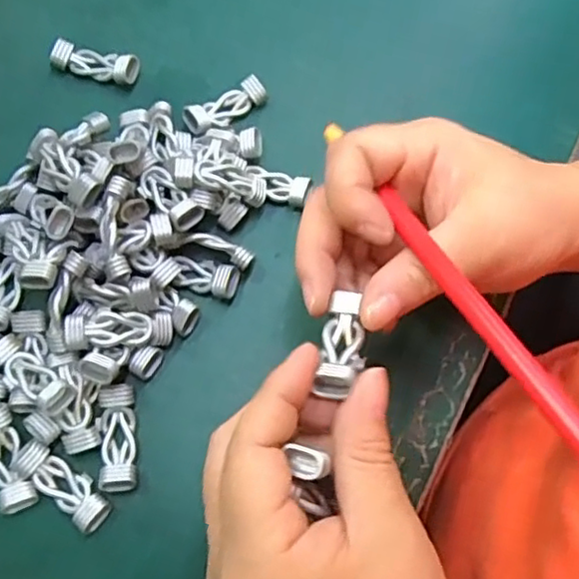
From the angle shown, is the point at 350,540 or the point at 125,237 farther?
the point at 125,237

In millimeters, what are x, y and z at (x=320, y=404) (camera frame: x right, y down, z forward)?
(11, 39, 216)

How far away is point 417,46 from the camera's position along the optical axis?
13.87 inches

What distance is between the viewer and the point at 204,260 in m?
0.303

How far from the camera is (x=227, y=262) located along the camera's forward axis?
29.8 centimetres

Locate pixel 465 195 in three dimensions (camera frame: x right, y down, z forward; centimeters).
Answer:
(6.5, -3.5, 23.6)

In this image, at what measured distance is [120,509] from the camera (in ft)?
0.895

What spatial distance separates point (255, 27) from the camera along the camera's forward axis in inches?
13.60

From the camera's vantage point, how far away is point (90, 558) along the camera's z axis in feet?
0.875

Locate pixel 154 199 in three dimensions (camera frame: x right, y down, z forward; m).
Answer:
(-0.064, -0.042, 0.298)

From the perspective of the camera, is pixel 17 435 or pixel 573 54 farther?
pixel 573 54

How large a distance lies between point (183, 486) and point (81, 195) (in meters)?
0.137

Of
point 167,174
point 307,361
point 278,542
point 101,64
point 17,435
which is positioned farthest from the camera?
point 101,64

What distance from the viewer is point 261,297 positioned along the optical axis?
12.02 inches

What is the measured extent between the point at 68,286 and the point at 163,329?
0.046m

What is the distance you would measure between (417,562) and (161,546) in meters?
0.130

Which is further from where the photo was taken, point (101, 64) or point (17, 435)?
point (101, 64)

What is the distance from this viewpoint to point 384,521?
191 mm

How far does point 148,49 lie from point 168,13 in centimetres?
2.4

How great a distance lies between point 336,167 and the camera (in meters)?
0.234

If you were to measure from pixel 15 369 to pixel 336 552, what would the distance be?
169 millimetres

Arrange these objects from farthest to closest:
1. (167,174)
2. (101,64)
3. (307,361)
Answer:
(101,64) → (167,174) → (307,361)

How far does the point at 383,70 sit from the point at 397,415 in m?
0.185
